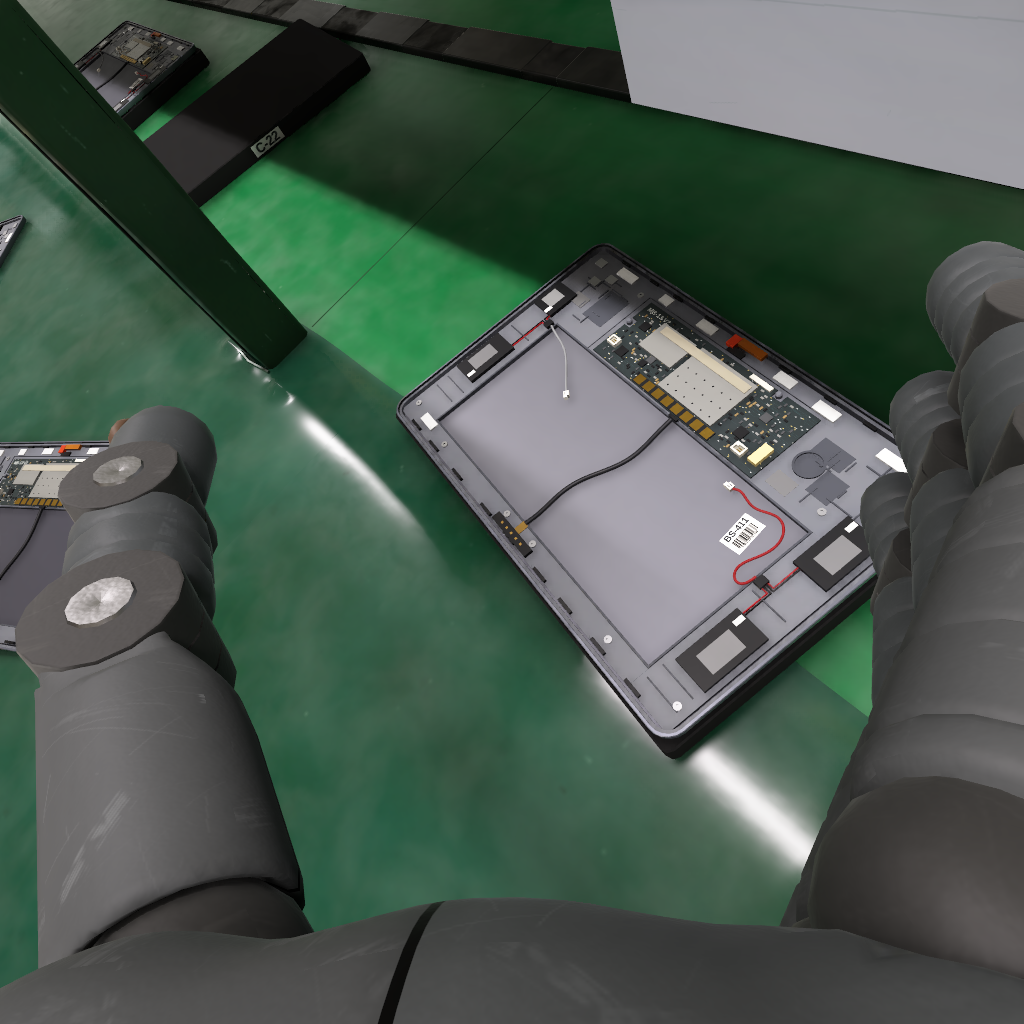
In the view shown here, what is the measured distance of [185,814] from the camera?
0.066 m

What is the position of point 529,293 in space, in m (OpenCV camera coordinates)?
(0.014, -0.170, 0.533)

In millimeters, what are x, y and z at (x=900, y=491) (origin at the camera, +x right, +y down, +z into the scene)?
(76, -4, 134)

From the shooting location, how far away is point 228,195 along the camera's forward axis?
77.9cm

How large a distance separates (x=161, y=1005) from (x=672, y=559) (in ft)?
1.130

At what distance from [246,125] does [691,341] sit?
66.3 cm

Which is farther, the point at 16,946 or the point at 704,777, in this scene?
the point at 16,946

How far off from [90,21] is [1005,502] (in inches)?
68.91

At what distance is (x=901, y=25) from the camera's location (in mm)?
235

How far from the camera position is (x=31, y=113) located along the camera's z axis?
0.408 meters

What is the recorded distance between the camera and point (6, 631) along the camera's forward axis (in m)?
0.554

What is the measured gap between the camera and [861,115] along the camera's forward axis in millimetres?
271

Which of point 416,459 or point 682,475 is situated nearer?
point 682,475

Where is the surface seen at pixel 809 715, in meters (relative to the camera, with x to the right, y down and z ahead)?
(0.143, 0.098, 0.329)

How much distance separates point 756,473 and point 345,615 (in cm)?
27.0

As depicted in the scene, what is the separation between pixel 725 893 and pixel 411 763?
0.175 m

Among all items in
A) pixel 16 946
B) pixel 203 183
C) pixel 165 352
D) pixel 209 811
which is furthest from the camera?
pixel 203 183

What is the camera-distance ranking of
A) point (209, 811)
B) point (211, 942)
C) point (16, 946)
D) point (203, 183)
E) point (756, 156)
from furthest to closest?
point (203, 183), point (756, 156), point (16, 946), point (209, 811), point (211, 942)

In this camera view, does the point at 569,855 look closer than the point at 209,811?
No

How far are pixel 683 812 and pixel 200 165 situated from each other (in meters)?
0.844

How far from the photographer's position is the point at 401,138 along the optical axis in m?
0.706

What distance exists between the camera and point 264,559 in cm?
49.8

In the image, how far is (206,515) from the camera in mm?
127
